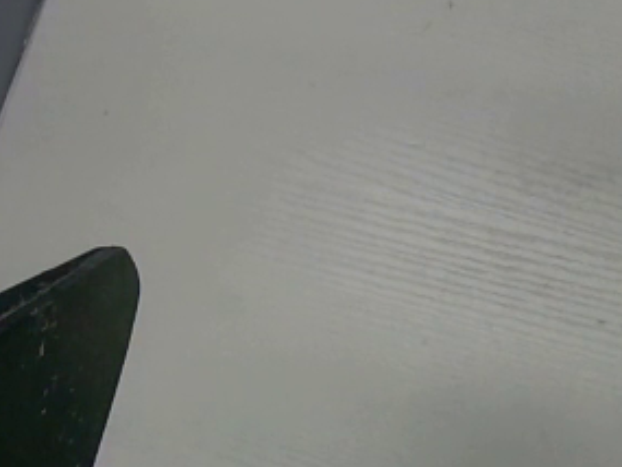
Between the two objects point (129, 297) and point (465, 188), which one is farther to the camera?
point (465, 188)

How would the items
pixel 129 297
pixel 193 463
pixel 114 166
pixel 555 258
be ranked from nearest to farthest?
pixel 129 297
pixel 555 258
pixel 193 463
pixel 114 166

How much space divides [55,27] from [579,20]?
251 mm

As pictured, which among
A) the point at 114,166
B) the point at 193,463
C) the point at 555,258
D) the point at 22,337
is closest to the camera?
the point at 22,337

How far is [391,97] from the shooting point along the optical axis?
0.382m

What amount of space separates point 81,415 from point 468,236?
0.834 feet

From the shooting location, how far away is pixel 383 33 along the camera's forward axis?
387 millimetres

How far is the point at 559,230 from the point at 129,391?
200 millimetres

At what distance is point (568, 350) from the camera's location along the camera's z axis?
13.77 inches

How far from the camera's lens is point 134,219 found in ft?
1.317

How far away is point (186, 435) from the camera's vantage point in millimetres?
381

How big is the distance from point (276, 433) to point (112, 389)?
0.233m

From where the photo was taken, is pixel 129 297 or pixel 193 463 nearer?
pixel 129 297

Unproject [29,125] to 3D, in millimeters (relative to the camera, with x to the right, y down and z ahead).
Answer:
(-133, -52, 421)

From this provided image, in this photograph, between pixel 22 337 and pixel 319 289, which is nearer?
pixel 22 337

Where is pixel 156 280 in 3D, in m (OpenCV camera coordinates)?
(-0.068, 0.020, 0.395)

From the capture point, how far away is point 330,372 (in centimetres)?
37.1

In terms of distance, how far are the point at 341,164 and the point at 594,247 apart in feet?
0.382

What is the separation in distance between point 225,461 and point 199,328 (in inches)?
2.27

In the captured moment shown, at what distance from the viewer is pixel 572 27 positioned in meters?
0.367

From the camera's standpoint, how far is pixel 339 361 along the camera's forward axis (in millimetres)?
371

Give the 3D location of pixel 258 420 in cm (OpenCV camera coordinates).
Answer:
(-2.1, 7.9, 37.5)

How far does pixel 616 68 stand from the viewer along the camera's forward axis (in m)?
0.361
